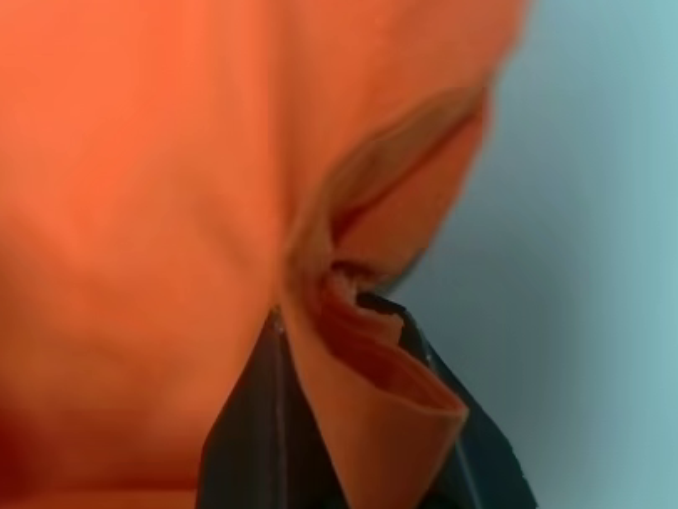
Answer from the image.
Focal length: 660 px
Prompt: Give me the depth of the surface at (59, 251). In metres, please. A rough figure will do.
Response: around 0.13 metres

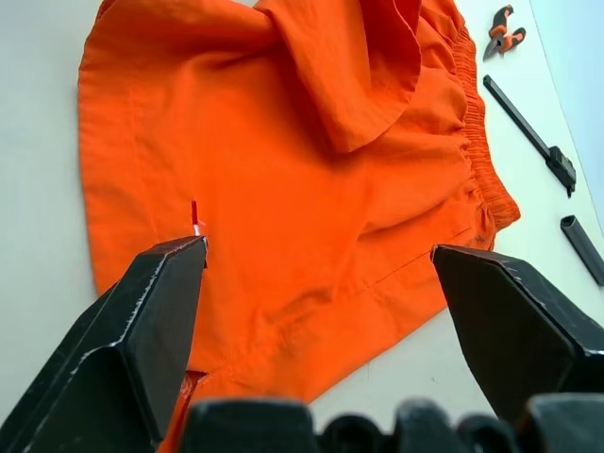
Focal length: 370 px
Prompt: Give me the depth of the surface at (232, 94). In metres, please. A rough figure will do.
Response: around 0.21 metres

